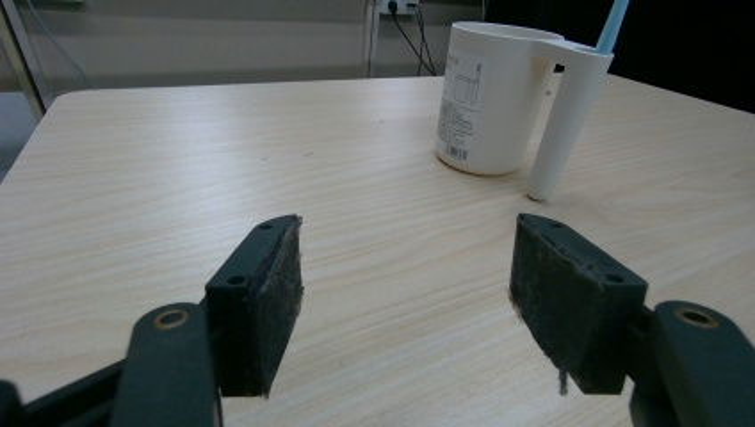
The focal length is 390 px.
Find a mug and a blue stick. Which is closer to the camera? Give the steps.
Mug: pixel (488, 95), depth ≈ 24.6 cm
Blue stick: pixel (613, 25), depth ≈ 20.2 cm
Compare the depths: 20.2 < 24.6
Closer to the camera: blue stick
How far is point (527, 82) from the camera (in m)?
0.241
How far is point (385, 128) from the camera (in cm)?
34.8
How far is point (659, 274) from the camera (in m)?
0.203
